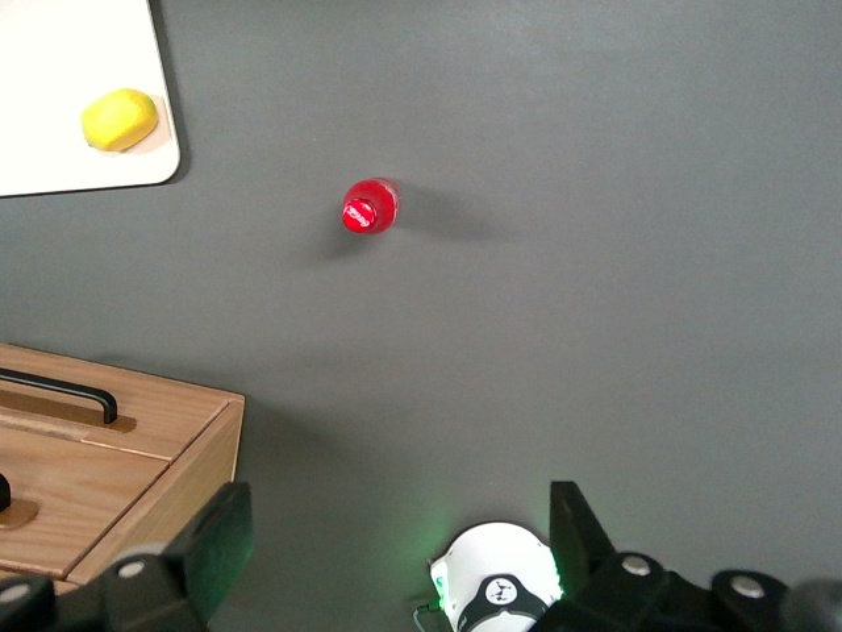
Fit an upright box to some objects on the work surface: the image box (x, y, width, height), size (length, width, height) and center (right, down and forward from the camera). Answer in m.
- red bottle: [342, 178, 58, 56]; [0.042, 0.040, 0.176]; [-0.044, -0.112, 0.497] m

